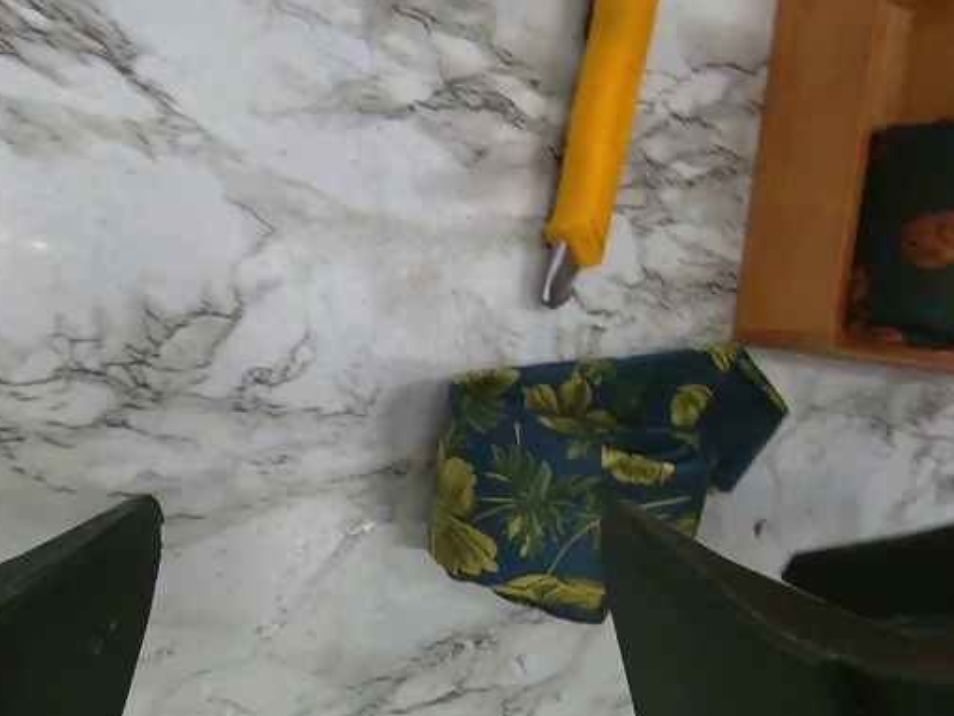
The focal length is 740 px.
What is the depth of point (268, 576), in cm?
25.2
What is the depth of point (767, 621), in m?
0.085
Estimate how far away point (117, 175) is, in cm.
21.6
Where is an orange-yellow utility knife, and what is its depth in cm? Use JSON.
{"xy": [587, 179], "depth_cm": 26.5}
